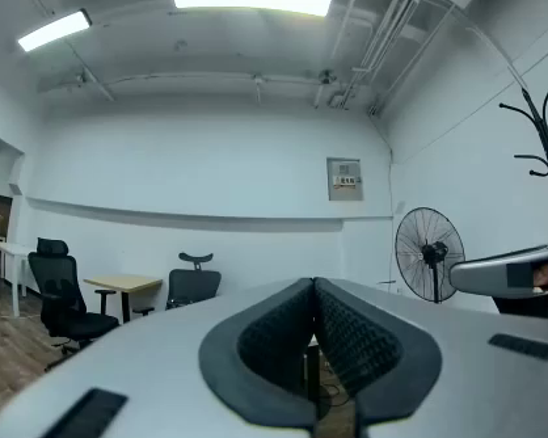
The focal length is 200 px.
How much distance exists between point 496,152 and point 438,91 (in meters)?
1.063

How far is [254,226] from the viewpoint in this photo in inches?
101.50

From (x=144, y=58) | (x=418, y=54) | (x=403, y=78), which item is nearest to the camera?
(x=418, y=54)

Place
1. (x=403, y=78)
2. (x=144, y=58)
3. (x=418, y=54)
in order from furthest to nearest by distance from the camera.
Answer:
(x=144, y=58) > (x=403, y=78) > (x=418, y=54)

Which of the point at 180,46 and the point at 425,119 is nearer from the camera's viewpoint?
the point at 425,119

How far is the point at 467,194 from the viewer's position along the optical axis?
4.338ft

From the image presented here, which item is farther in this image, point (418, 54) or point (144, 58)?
point (144, 58)

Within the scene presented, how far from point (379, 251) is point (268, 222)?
1.511 metres

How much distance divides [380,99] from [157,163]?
11.189 feet

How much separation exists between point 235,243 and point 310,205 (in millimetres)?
1045

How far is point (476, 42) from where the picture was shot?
797 mm

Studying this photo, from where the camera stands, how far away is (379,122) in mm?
2696

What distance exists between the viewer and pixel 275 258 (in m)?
2.518

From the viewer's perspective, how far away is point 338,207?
8.134 ft

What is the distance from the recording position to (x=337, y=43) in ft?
5.083

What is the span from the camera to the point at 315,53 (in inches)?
79.57

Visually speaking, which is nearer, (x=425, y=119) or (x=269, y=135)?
(x=425, y=119)

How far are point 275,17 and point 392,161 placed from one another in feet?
8.260

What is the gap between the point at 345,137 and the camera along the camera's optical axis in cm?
263.8

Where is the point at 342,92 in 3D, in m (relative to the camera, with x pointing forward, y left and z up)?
(2.451, -0.973, 1.869)

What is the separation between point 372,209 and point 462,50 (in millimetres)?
2210

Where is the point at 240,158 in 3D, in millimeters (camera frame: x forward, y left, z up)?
(2568, 455, 787)

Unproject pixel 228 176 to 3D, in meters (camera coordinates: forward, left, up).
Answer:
(2.532, 0.585, 0.529)
